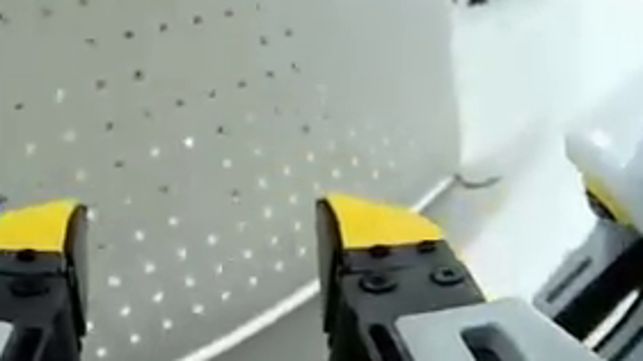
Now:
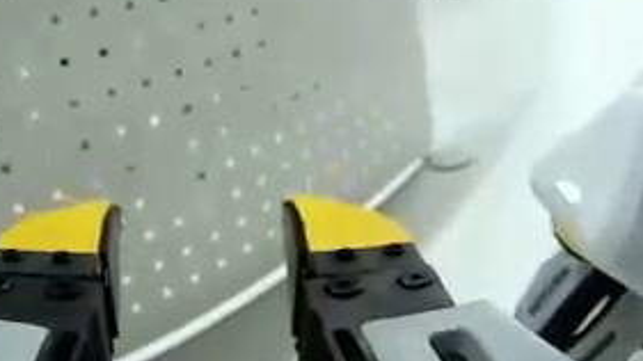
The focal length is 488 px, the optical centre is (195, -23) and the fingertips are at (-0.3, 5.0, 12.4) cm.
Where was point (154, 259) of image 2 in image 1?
[186, 276]
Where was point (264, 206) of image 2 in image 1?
[295, 225]
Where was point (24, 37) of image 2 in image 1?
[60, 61]
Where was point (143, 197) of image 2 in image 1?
[176, 216]
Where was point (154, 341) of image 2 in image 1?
[183, 357]
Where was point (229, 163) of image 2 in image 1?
[262, 183]
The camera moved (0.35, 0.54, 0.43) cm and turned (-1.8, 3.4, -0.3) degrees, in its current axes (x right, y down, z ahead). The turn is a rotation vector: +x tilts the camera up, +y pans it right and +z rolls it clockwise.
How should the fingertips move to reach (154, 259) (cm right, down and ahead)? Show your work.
Match in image 1: (186, 276)
Lens distortion: too large to triangulate
Estimated depth ≈ 29.2 cm
Right of the camera ≈ -2.8 cm
Down from the camera ≈ 19.3 cm
Offset = (right, down, depth) − fingertips = (-2.8, 19.3, 29.2) − (-0.3, 5.0, 12.4) = (-2.5, 14.3, 16.8) cm
Would the fingertips close on that exact spot? no
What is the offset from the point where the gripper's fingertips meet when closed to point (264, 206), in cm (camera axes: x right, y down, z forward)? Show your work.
Match in image 1: (295, 225)
Lens distortion: too large to triangulate
Estimated depth ≈ 35.2 cm
Right of the camera ≈ 5.5 cm
Down from the camera ≈ 18.2 cm
Offset = (right, down, depth) − fingertips = (5.5, 18.2, 35.2) − (-0.3, 5.0, 12.4) = (5.8, 13.2, 22.8) cm
Would the fingertips close on that exact spot? no
